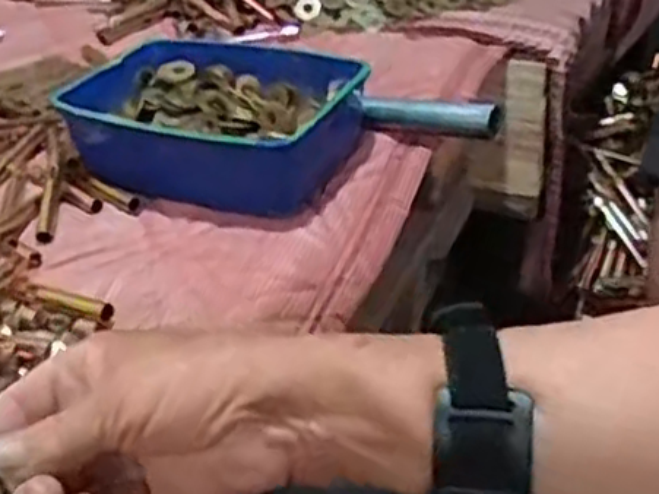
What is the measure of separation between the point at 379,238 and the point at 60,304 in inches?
8.54

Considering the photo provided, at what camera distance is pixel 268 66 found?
705 millimetres

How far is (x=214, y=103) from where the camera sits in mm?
704

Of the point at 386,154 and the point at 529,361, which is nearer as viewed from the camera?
the point at 529,361

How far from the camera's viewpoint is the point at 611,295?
3.592 feet

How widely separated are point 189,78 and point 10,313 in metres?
0.254

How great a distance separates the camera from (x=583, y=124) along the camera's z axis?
1.165 m

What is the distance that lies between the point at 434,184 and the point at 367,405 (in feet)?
1.681

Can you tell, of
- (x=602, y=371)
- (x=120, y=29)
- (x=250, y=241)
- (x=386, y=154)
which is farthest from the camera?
(x=120, y=29)

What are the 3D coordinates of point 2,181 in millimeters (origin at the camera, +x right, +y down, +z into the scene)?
(-242, -48, 677)

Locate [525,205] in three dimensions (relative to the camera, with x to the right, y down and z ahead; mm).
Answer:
(200, -43, 945)

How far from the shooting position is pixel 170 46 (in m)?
0.722

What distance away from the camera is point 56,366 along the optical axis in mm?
372

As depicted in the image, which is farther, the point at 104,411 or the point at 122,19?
the point at 122,19

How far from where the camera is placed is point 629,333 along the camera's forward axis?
344 mm

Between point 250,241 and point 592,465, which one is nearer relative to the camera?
point 592,465

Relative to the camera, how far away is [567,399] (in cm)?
33.6

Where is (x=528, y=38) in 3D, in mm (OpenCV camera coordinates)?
(189, -198, 882)

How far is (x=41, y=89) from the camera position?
801 mm

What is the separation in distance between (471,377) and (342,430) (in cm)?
5.2

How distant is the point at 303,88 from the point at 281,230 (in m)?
0.144

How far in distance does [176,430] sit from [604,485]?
0.519 feet

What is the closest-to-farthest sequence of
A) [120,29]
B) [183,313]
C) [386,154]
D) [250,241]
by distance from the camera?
[183,313]
[250,241]
[386,154]
[120,29]
